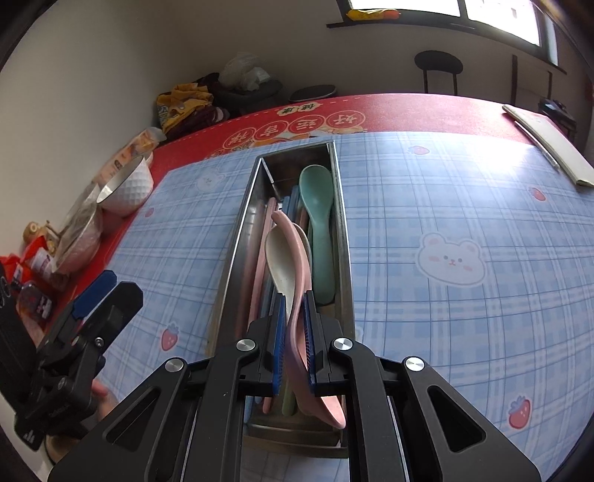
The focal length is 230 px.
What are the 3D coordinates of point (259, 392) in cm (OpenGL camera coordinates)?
(-1.1, -4.9, -6.5)

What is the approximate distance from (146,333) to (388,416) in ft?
0.840

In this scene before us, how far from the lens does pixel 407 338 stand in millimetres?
140

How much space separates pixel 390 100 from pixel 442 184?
0.926ft

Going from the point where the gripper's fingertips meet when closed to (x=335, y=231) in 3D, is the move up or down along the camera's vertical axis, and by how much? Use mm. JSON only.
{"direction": "up", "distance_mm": 49}

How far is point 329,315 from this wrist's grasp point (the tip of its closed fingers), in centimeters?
5.1

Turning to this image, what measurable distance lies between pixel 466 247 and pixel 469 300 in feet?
0.168

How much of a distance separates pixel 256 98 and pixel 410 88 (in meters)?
0.773

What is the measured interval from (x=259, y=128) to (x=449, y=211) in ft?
1.296

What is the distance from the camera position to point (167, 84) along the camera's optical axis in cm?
79.5

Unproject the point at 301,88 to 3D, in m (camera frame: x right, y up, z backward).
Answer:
(0.044, 0.840, -1.007)

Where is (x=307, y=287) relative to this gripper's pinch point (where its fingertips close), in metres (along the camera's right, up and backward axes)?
(0.007, 0.013, 0.002)

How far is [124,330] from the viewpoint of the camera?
219 millimetres

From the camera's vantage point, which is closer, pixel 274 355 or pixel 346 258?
pixel 274 355

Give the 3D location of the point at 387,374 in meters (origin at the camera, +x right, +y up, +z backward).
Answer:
(0.033, -0.046, -0.067)

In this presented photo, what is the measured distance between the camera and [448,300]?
144 millimetres

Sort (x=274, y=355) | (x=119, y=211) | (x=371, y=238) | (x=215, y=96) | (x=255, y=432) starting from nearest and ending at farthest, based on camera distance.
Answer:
(x=274, y=355)
(x=255, y=432)
(x=371, y=238)
(x=119, y=211)
(x=215, y=96)

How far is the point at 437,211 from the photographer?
0.631 feet

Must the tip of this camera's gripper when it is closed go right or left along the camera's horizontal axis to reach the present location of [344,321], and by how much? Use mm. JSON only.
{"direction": "right", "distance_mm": 28}

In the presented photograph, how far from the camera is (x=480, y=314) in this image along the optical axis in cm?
12.6

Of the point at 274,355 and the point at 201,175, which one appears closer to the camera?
the point at 274,355

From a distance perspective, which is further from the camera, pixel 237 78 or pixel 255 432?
pixel 237 78

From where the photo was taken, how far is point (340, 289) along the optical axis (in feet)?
0.449

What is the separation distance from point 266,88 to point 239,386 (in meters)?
1.119

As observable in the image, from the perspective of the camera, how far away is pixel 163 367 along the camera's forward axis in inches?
2.43

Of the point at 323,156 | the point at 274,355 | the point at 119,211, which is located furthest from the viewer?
the point at 119,211

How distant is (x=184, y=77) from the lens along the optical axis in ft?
2.895
